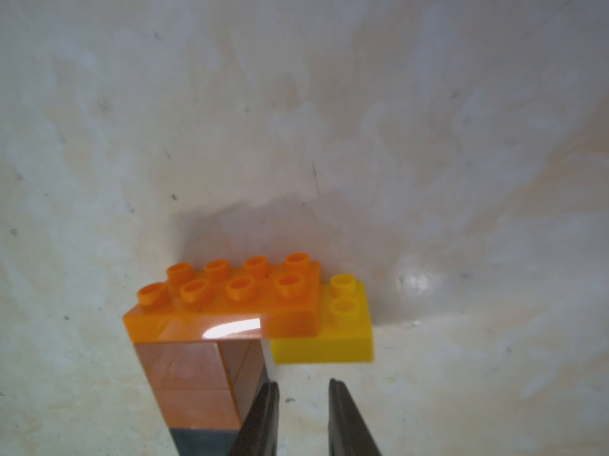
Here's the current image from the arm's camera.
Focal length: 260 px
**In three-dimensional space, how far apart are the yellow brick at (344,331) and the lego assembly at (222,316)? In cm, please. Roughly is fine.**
Taking depth into account, the yellow brick at (344,331) and the lego assembly at (222,316) are 4 centimeters apart.

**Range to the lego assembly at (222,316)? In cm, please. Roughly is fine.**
The camera sees the lego assembly at (222,316) at a depth of 8 centimeters.

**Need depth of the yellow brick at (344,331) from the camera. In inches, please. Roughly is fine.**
The yellow brick at (344,331) sits 3 inches from the camera.

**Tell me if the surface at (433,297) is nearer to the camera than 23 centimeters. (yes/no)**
yes

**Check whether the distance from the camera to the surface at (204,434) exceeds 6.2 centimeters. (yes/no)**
yes

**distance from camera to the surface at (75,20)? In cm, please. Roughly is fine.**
The surface at (75,20) is at a depth of 8 centimeters.

